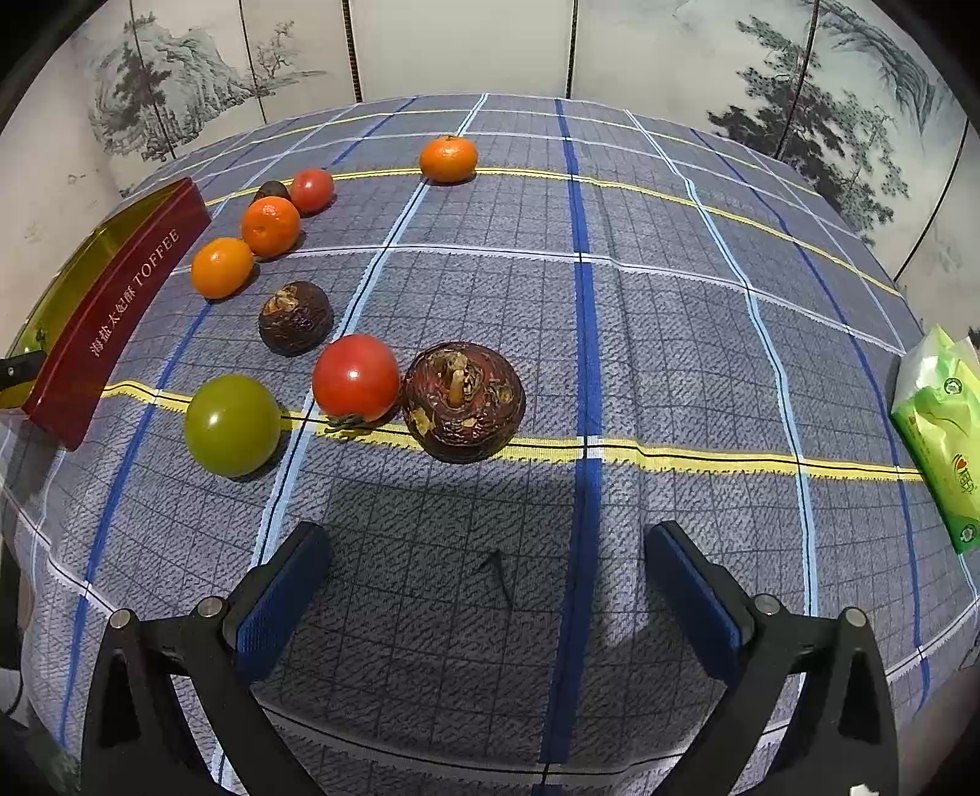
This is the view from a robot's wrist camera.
### Would it be a mistake to describe the green tomato @ (233, 416) as being to the right of the dark wrinkled fruit @ (464, 394) in this photo?
yes

### To move the view from the green tomato @ (233, 416) over to the dark wrinkled fruit @ (464, 394), should the frame pan left or right?
right

